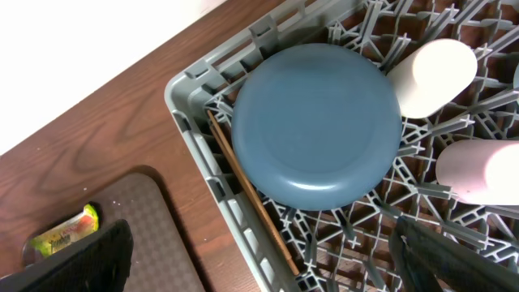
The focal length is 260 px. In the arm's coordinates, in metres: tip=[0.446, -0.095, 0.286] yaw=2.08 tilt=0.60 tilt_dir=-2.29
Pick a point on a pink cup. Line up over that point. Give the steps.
Pink cup: at (478, 162)
Going straight down, the gripper lands at: (298, 200)
Error right in the image ≈ 0.173 m
Error up in the image ≈ 0.040 m
Image right, in the arm's axes = (cos(yaw), sin(yaw)) = (cos(2.08), sin(2.08)) = (-0.487, 0.873)
Image up, in the arm's axes = (-sin(yaw), cos(yaw)) = (-0.873, -0.487)
Move = error right * image right + error up * image up = 0.173 * (-0.487, 0.873) + 0.040 * (-0.873, -0.487) = (-0.119, 0.132) m
Target = tip + move = (0.446, -0.095) + (-0.119, 0.132) = (0.327, 0.037) m
Distance to move = sqrt((-0.119)^2 + 0.132^2) = 0.178 m
Already lined up (within 0.02 m)? 0.178 >= 0.02, so no
